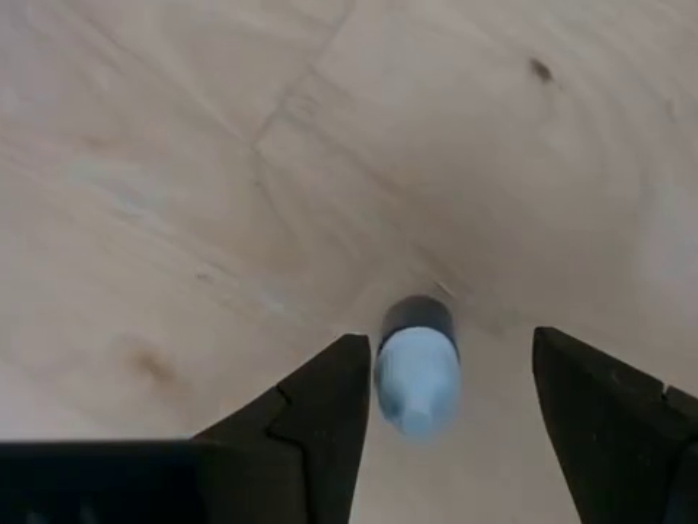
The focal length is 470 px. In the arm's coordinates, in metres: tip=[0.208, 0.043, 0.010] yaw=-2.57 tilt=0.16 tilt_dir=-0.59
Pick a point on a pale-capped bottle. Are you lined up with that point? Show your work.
Pale-capped bottle: pixel (416, 371)
Where the gripper would land: (452, 344)
Error right in the picture ≈ -0.008 m
Error up in the picture ≈ 0.001 m
Picture right, in the arm's axes = (cos(yaw), sin(yaw)) = (cos(-2.57), sin(-2.57)) = (-0.841, -0.541)
Picture up, in the arm's axes = (-sin(yaw), cos(yaw)) = (0.541, -0.841)
Move = error right × picture right + error up × picture up = -0.008 × (-0.841, -0.541) + 0.001 × (0.541, -0.841) = (0.007, 0.003) m
New position = tip + move = (0.208, 0.043) + (0.007, 0.003) = (0.215, 0.046) m
Distance to move = √(0.007² + 0.003²) = 0.008 m
Lined up (within 0.02 m)? 0.008 < 0.02, so yes
